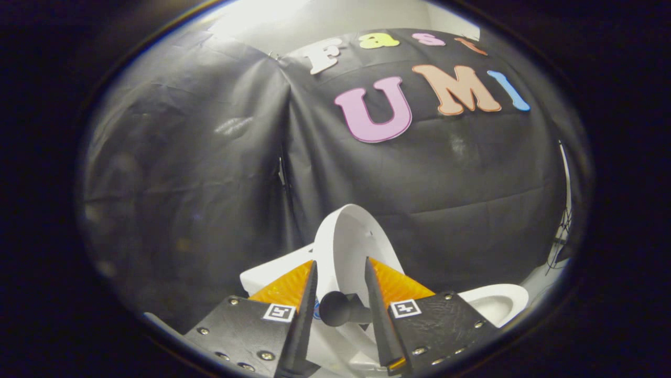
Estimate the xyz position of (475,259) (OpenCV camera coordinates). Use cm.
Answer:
(54.2, 29.0, 48.1)

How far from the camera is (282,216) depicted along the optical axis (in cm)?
59.0

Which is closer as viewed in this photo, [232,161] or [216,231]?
[216,231]

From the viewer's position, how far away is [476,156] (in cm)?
47.9

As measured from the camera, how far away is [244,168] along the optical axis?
49.6cm

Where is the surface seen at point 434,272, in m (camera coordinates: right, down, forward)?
(0.392, 0.365, 0.566)

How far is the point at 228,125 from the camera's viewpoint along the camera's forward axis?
461 millimetres

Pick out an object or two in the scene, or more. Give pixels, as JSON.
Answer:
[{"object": "raised toilet lid", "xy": [343, 247]}, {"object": "dark knob", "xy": [335, 308]}]

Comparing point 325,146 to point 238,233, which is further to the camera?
point 325,146

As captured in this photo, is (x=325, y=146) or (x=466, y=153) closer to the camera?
(x=466, y=153)

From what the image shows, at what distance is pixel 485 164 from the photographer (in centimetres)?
46.4

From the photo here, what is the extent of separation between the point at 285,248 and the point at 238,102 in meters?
0.668

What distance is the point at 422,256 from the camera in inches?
23.29

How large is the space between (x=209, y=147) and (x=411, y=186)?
720 mm

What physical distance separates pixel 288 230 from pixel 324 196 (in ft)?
0.689

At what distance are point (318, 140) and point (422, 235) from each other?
62.6 centimetres

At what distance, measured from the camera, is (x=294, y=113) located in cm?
68.9

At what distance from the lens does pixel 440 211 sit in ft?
1.822
